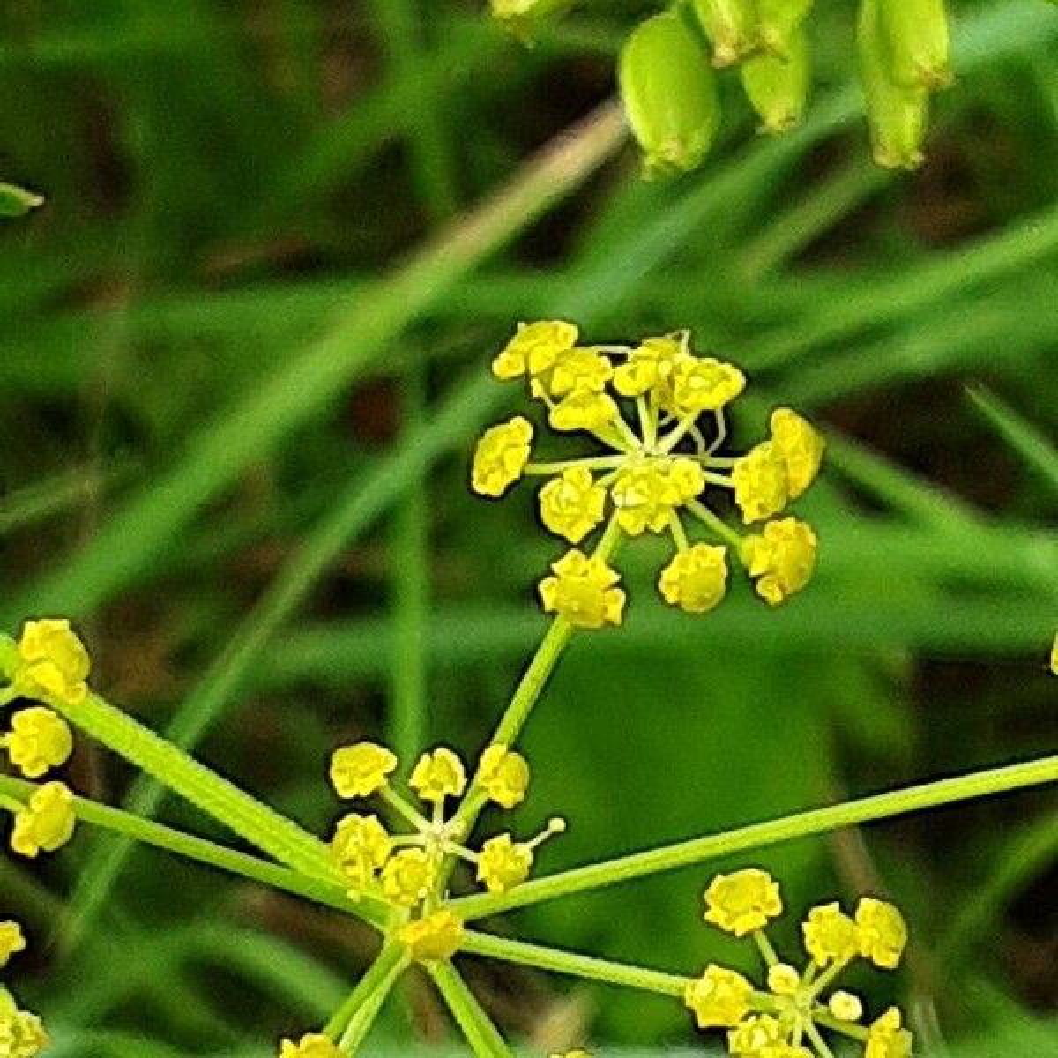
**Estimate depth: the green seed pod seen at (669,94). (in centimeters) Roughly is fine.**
Approx. 16 centimeters

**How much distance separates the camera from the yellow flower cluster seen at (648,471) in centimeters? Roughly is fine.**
Approx. 14 centimeters

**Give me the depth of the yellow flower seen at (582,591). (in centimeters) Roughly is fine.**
Approx. 14 centimeters

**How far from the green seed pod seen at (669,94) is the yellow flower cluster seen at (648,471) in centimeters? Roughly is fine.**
Approx. 2 centimeters

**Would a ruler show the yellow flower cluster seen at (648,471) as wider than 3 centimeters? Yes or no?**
No

